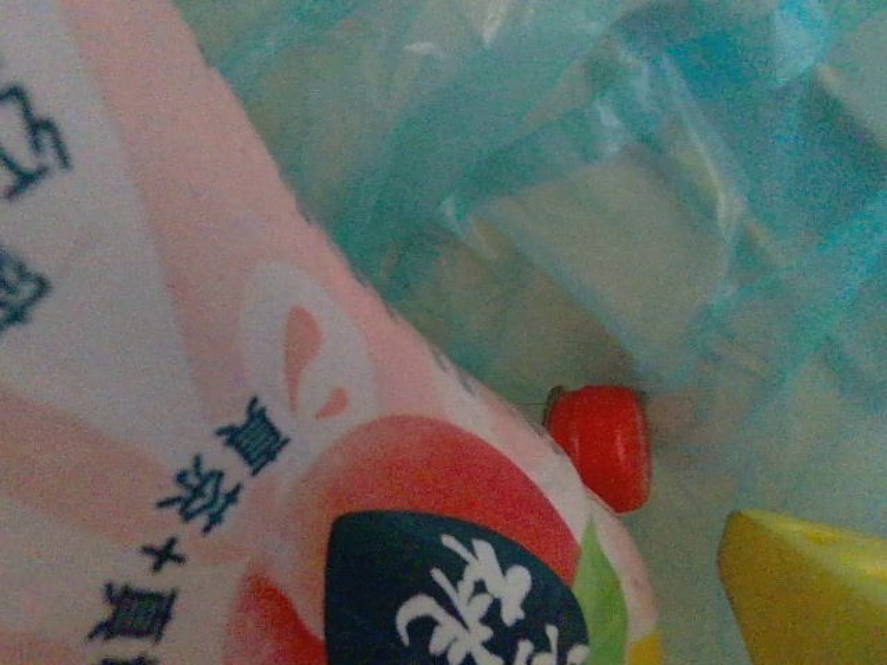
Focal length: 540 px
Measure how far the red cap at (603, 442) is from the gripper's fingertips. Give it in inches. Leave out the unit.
2

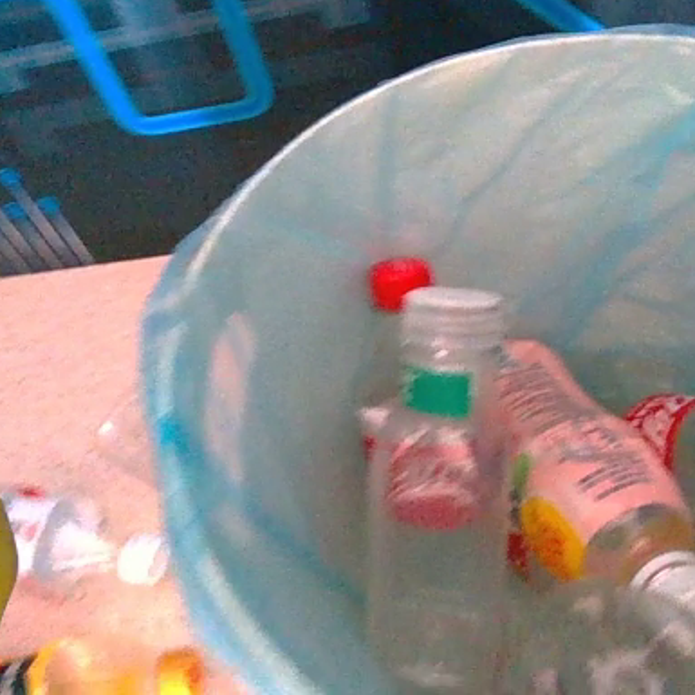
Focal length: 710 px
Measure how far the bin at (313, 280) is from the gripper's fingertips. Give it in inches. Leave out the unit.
9

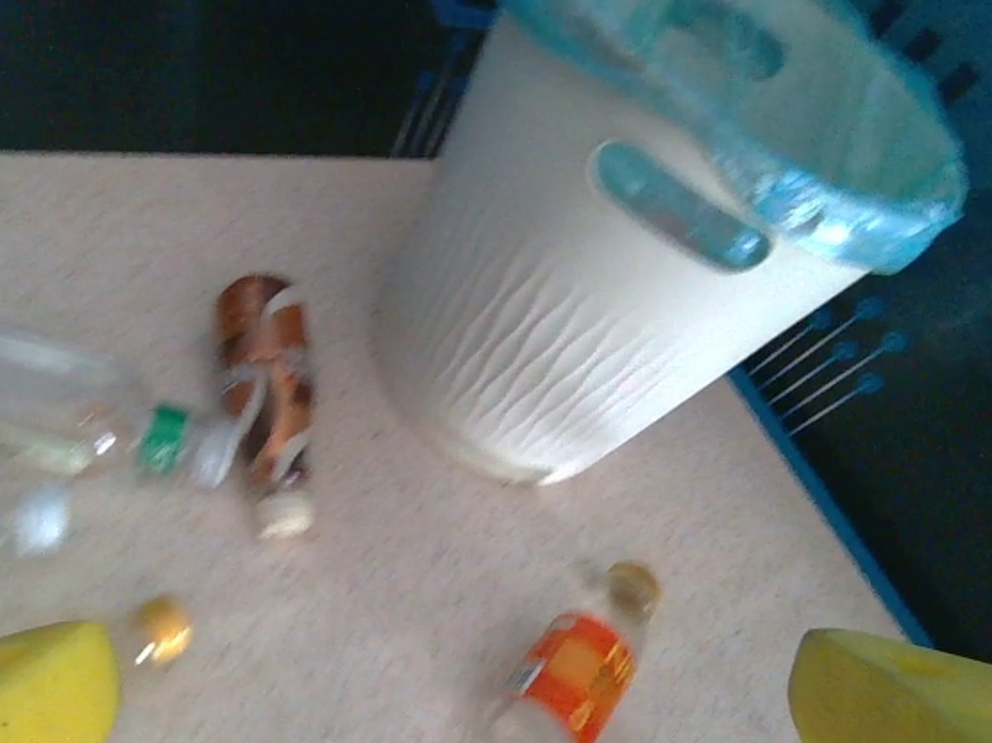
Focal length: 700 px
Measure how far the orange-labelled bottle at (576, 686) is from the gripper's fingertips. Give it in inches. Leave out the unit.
13

